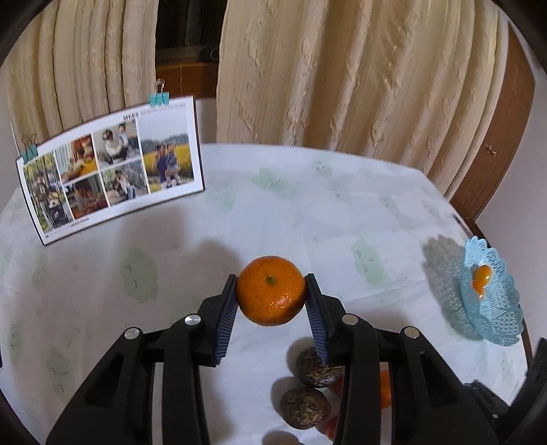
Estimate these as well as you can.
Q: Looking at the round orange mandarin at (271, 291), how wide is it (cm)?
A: 3.7 cm
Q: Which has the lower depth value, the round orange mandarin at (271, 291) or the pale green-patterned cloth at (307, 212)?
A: The round orange mandarin
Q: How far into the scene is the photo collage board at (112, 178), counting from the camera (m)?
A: 0.216 m
